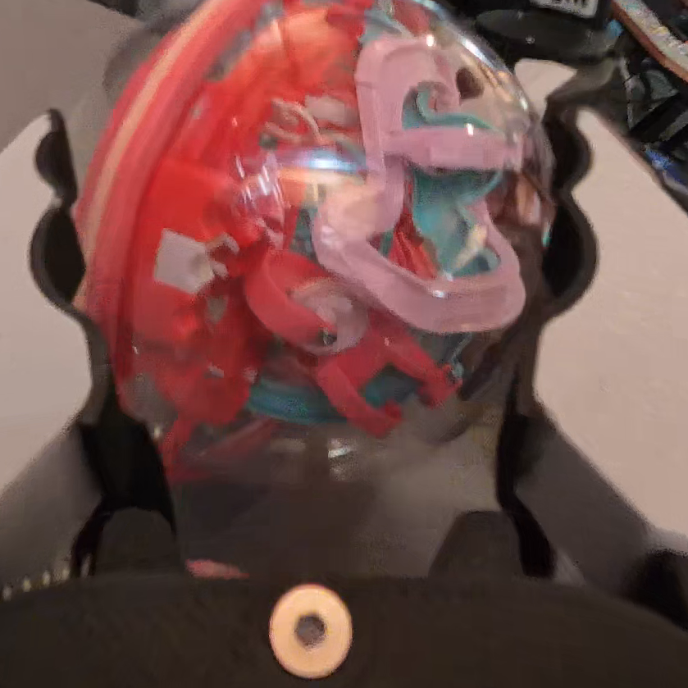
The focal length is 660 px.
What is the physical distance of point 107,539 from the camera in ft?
0.212

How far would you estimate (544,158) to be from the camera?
0.174m

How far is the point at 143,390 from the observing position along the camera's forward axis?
0.508 ft

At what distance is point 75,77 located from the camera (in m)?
0.316

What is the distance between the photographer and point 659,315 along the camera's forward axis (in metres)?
0.085

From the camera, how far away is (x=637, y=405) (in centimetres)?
7.6
